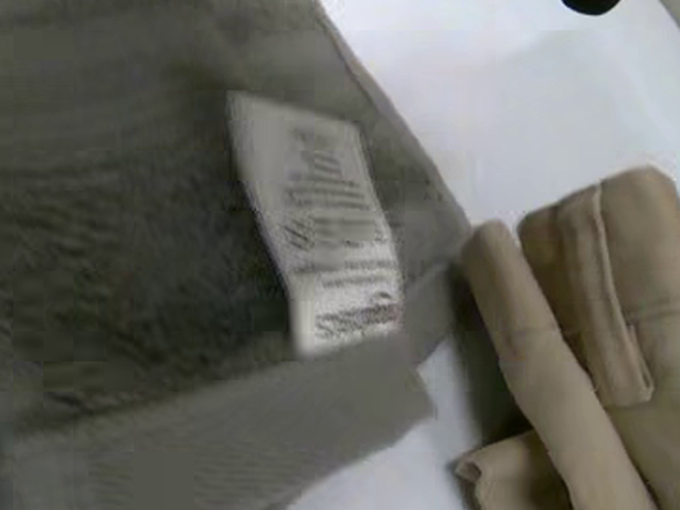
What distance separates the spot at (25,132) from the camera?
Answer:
Around 14.5 cm.
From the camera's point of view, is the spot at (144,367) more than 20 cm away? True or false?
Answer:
False.
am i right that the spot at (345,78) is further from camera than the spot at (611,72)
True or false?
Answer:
False.
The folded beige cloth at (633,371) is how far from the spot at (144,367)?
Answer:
Around 11.4 cm, point to point.
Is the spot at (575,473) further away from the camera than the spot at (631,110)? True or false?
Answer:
False.
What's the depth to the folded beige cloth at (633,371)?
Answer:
Somewhere near 18.4 cm.
